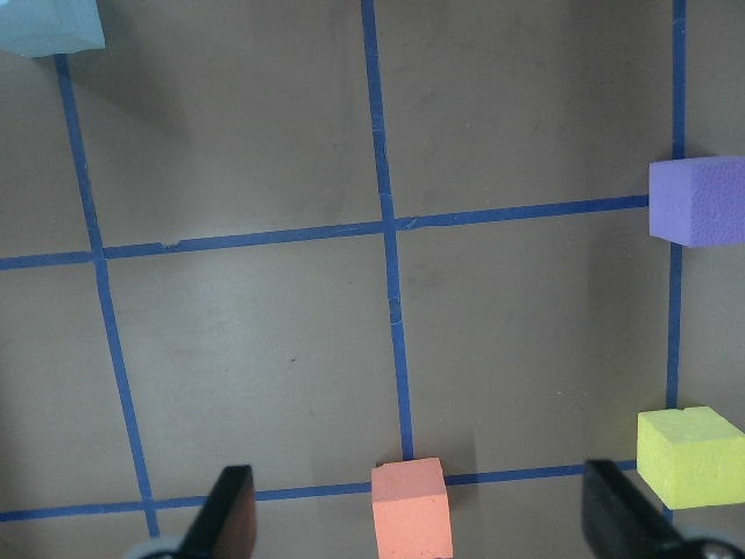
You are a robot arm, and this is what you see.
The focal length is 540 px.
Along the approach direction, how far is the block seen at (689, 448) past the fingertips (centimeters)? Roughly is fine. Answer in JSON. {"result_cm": 25}
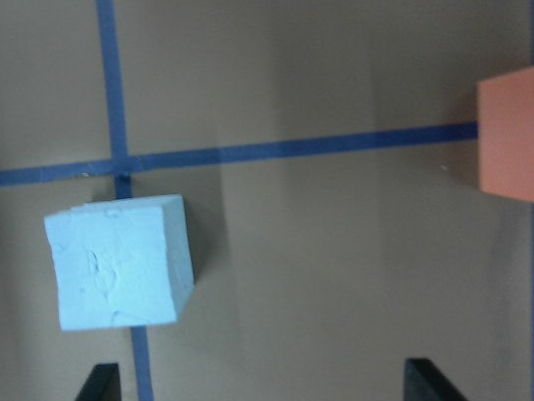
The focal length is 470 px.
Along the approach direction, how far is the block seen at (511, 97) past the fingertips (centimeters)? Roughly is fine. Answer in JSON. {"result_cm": 8}
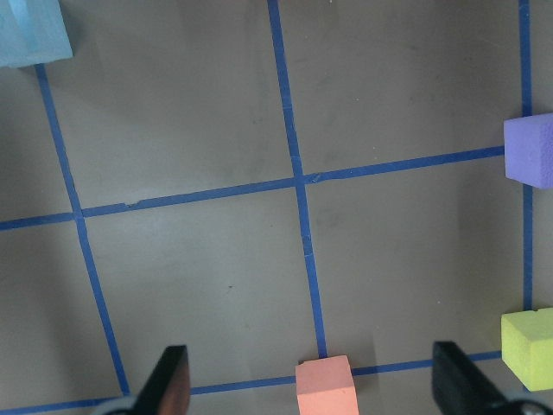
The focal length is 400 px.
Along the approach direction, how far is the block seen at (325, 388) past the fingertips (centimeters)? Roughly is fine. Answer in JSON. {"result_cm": 24}
